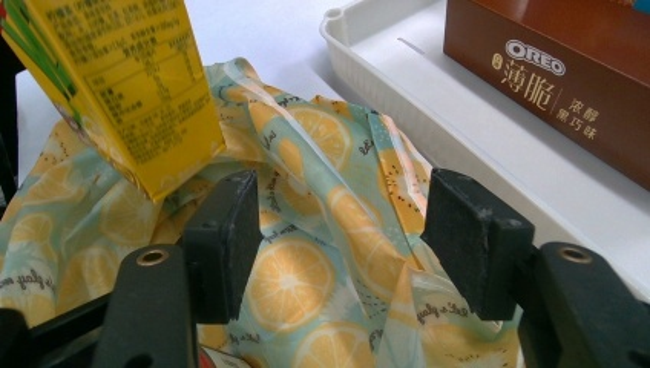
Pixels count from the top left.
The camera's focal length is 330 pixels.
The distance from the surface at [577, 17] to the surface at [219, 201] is 22.5 centimetres.
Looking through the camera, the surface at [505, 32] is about 20.8 centimetres away.
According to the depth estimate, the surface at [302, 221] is 20.8 centimetres from the camera.
